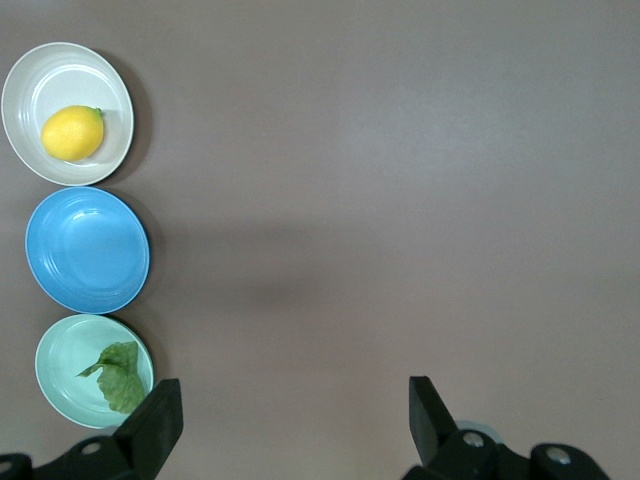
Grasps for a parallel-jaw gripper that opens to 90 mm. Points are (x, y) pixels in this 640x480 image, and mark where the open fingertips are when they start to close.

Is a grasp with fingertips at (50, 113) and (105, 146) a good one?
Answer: Yes

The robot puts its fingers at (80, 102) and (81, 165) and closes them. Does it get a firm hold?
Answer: Yes

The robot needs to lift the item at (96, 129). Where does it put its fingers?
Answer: [[74, 165], [87, 103]]

